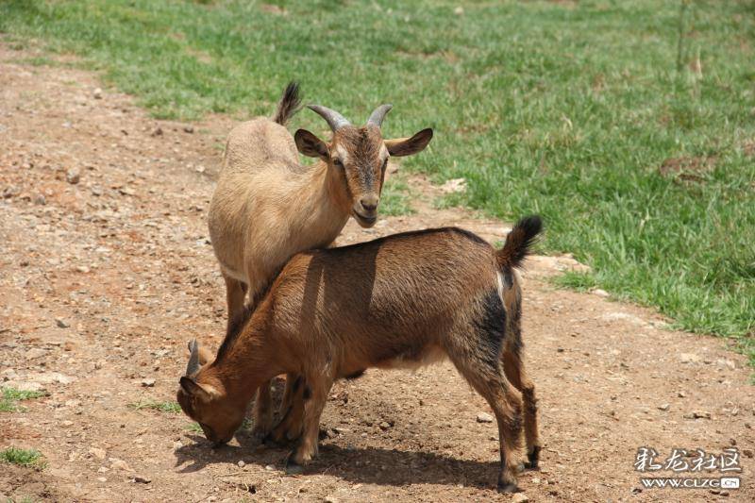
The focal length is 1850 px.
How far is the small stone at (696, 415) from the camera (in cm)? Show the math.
Edges: (683, 415), (711, 415)
True size: about 17.7 cm
Size in the image = 711 - 683 = 28 px
Depth = focal length * true size / size in the image = 1850 * 17.7 / 28 = 1169.5 cm
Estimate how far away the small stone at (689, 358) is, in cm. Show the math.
Edges: (679, 358), (701, 358)
True size: about 15.4 cm
Size in the image = 701 - 679 = 22 px
Depth = focal length * true size / size in the image = 1850 * 15.4 / 22 = 1295.0 cm
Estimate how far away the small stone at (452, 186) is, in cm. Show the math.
Edges: (439, 187), (467, 184)
True size: about 29.2 cm
Size in the image = sqrt((467 - 439)^2 + (187 - 184)^2) = 28 px
Depth = focal length * true size / size in the image = 1850 * 29.2 / 28 = 1929.3 cm
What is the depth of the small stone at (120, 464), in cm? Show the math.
Edges: (110, 463), (133, 470)
True size: about 13.1 cm
Size in the image = sqrt((133 - 110)^2 + (470 - 463)^2) = 24 px
Depth = focal length * true size / size in the image = 1850 * 13.1 / 24 = 1009.8 cm
